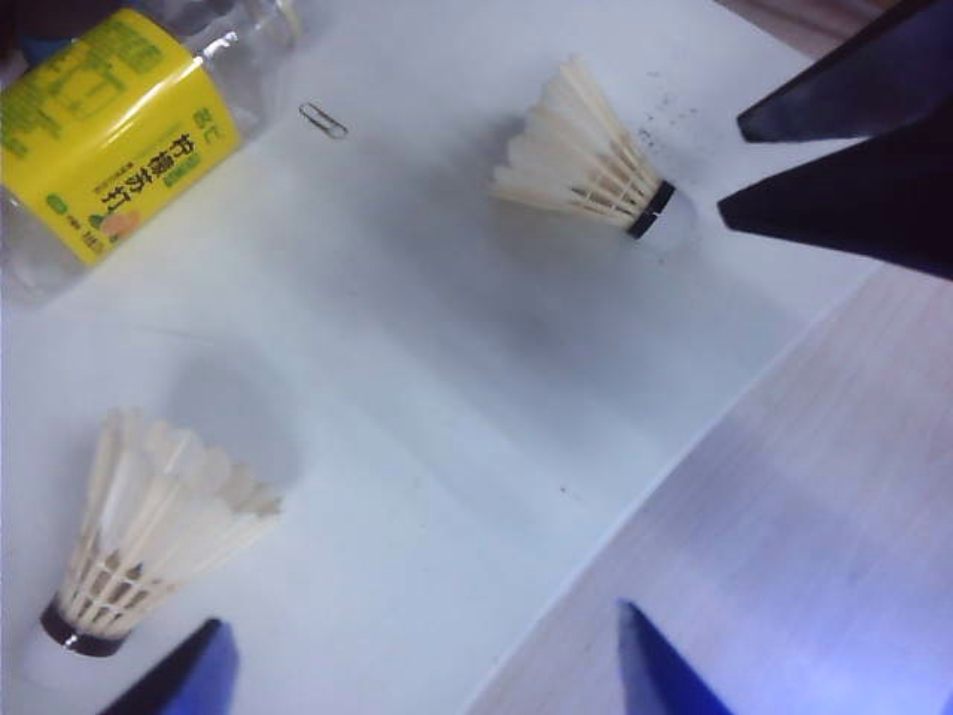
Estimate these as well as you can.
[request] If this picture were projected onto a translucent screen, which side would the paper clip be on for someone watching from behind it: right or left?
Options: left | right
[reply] right
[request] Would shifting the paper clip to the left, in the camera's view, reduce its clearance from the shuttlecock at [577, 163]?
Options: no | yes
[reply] no
